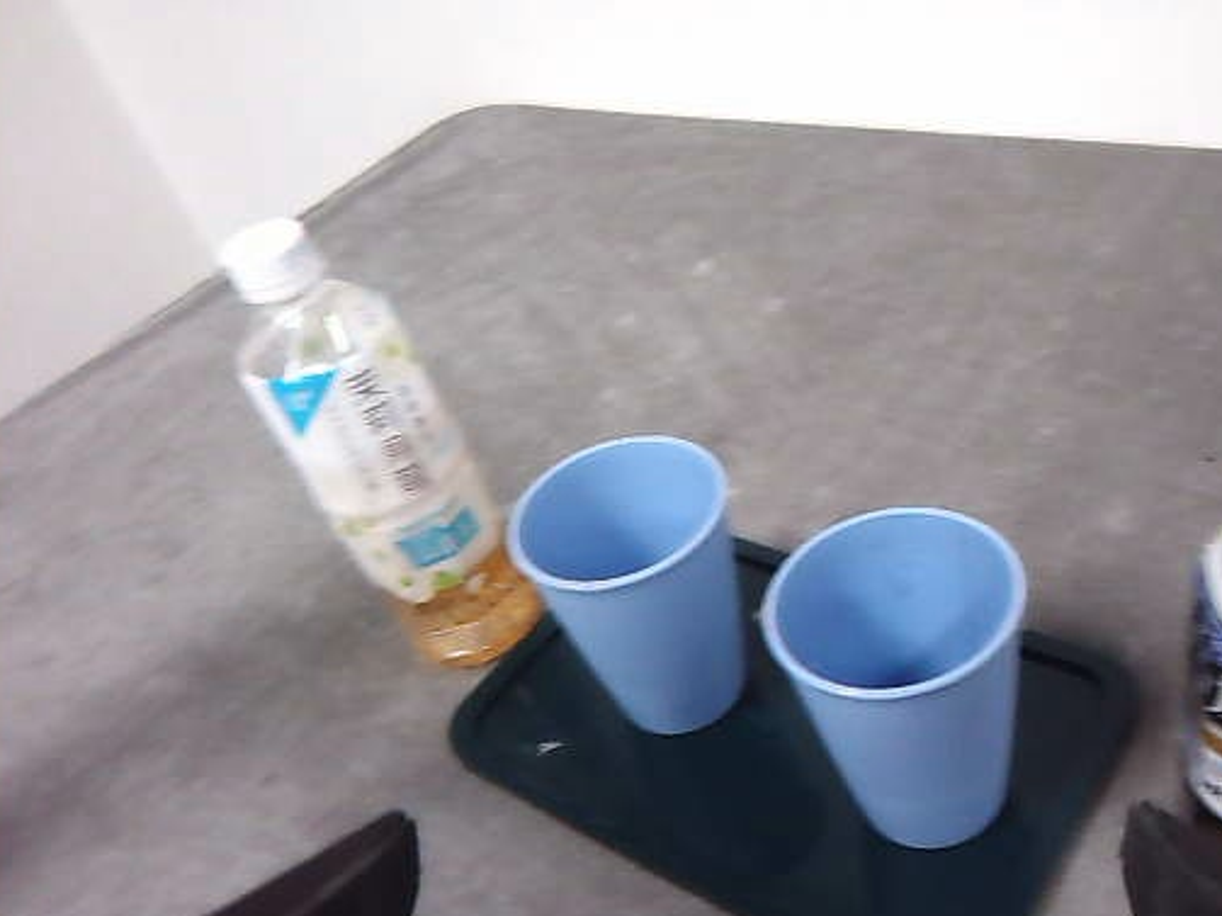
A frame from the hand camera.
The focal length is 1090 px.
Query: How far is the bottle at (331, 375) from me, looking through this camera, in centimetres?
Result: About 40.4 cm.
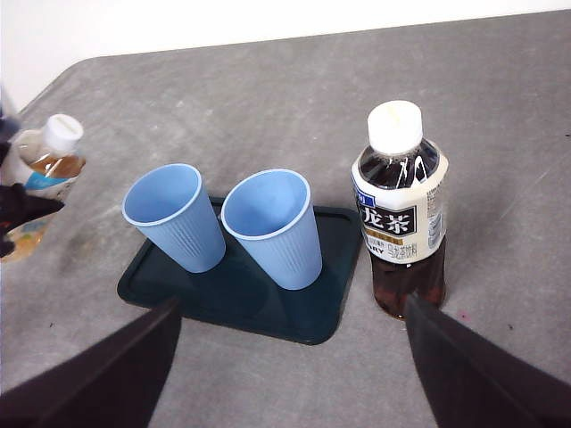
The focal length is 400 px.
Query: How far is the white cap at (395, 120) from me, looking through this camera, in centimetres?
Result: About 23.0 cm.
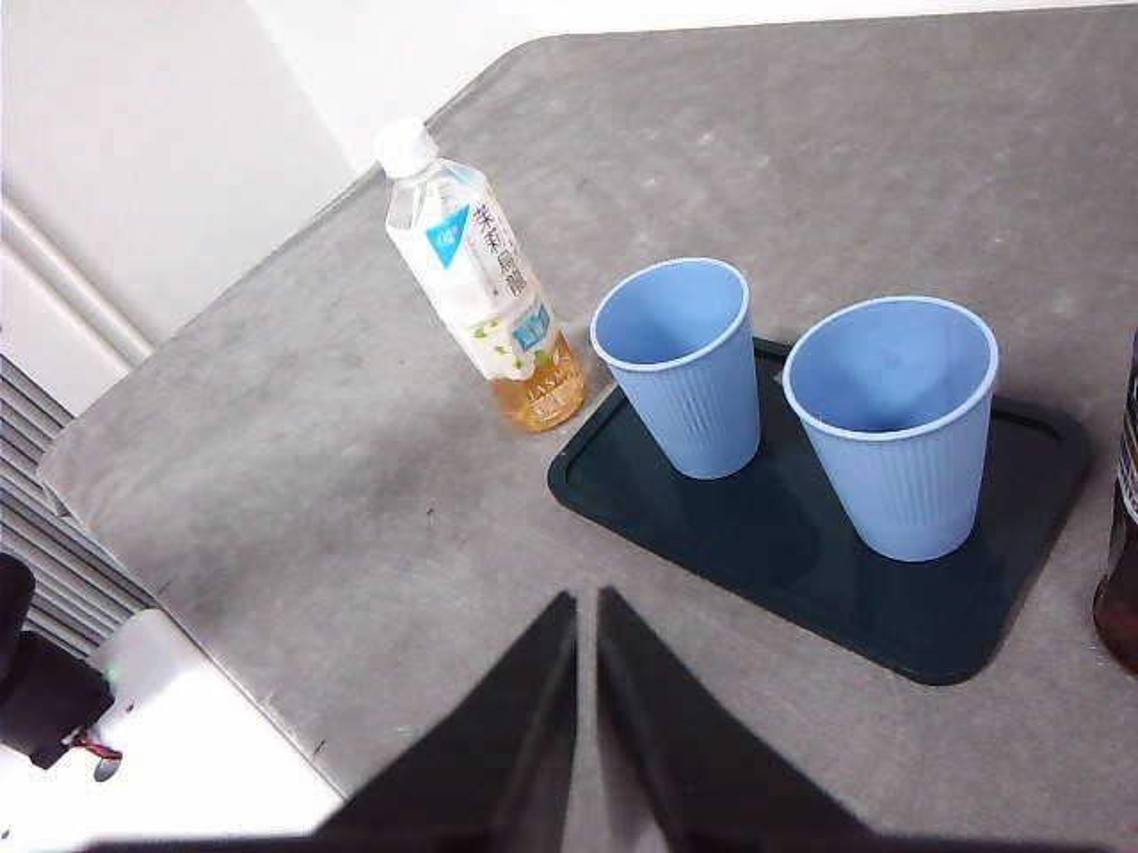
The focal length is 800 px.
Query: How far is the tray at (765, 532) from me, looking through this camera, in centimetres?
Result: About 42.0 cm.
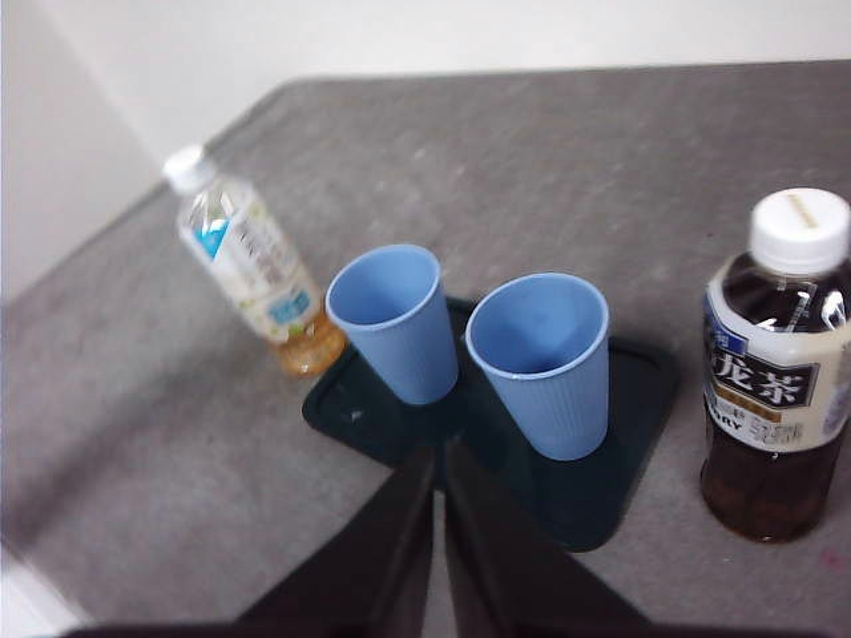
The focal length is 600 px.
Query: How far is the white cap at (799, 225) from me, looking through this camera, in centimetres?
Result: About 20.8 cm.
